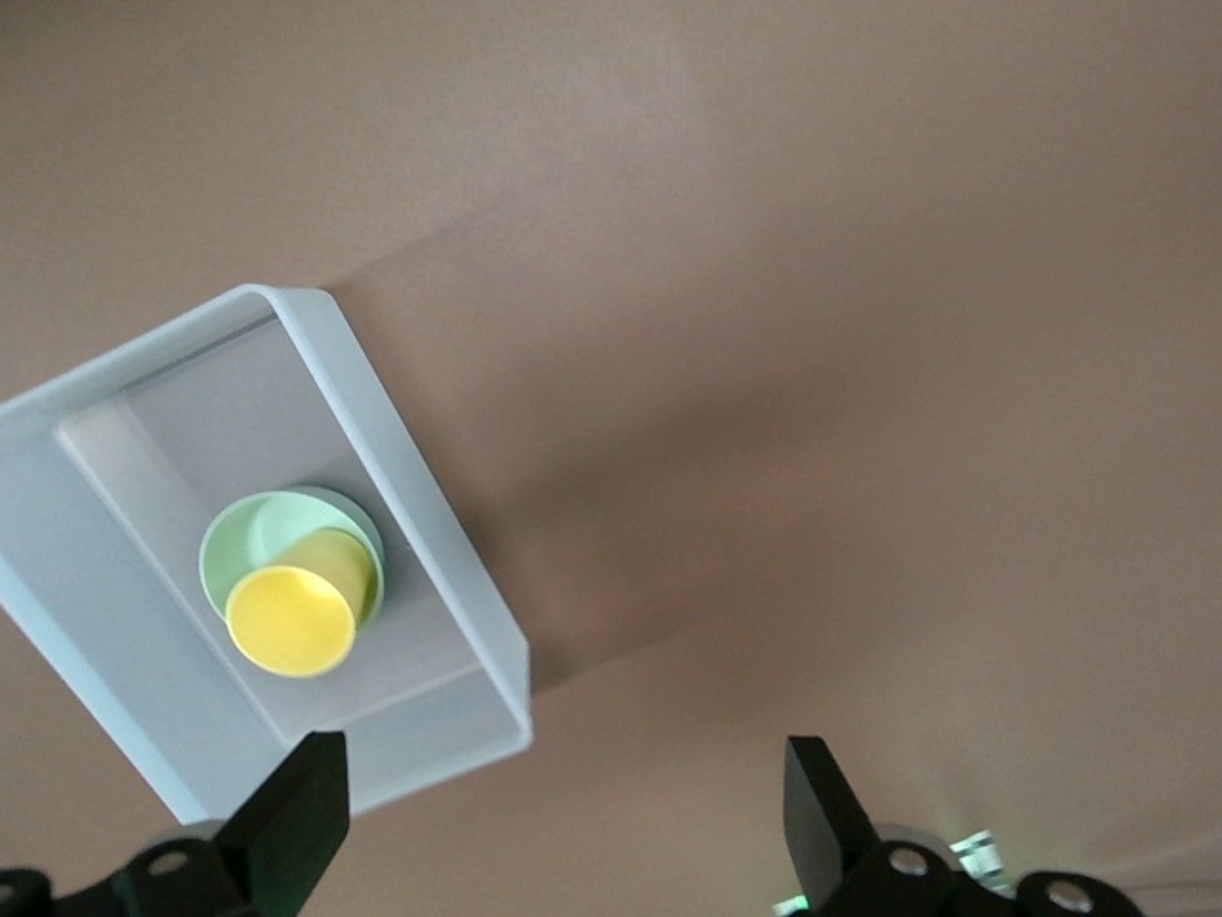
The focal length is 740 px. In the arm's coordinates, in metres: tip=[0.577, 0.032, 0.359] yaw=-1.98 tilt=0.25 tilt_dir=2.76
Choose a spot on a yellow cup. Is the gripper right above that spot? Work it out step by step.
Yellow cup: at (294, 612)
Spot straight below the gripper: (597, 380)
Error right in the image ≈ -0.177 m
Error up in the image ≈ -0.107 m
Image right, in the arm's axes = (cos(yaw), sin(yaw)) = (cos(-1.98), sin(-1.98)) = (-0.398, -0.917)
Image up, in the arm's axes = (-sin(yaw), cos(yaw)) = (0.917, -0.398)
Move = error right * image right + error up * image up = -0.177 * (-0.398, -0.917) + (-0.107) * (0.917, -0.398) = (-0.028, 0.205) m
Target = tip + move = (0.577, 0.032) + (-0.028, 0.205) = (0.549, 0.237) m
Length of the move = sqrt((-0.028)^2 + 0.205^2) = 0.207 m
Lined up (within 0.02 m)? 0.207 >= 0.02, so no
